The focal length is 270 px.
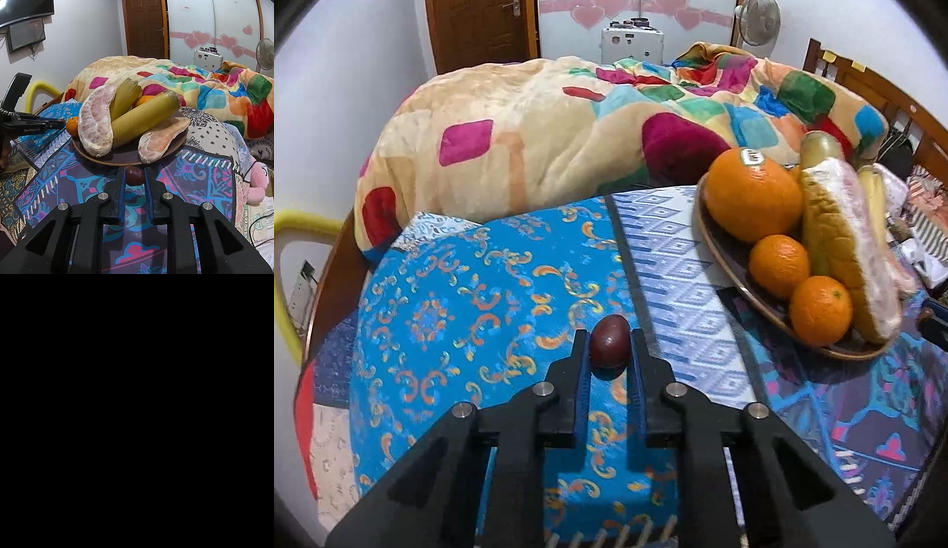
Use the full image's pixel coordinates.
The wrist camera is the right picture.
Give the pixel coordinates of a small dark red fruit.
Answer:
[609, 342]

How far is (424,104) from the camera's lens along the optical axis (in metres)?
0.353

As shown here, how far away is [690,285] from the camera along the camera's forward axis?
14.9 centimetres

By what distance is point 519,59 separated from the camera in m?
1.640

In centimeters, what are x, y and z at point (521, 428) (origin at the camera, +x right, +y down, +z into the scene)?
(-2.4, 4.1, 6.0)

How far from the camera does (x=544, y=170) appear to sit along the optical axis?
1.078 feet

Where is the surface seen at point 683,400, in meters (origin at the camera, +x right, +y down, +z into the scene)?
(0.022, 0.038, 0.072)

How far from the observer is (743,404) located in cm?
10.6

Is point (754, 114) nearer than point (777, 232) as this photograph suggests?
No

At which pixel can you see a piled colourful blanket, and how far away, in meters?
(567, 120), 0.351 meters

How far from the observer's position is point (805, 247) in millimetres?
116

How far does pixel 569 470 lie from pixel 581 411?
1.89 inches

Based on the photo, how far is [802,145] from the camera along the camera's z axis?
13.0 centimetres

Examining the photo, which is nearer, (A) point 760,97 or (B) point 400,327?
(B) point 400,327

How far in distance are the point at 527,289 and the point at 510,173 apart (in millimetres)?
240

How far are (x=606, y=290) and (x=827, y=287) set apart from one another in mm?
116

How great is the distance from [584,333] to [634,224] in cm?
9.1

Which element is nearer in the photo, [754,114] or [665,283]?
[665,283]

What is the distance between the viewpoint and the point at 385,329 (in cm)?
13.1

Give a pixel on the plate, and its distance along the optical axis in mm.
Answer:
(746, 290), 122 mm
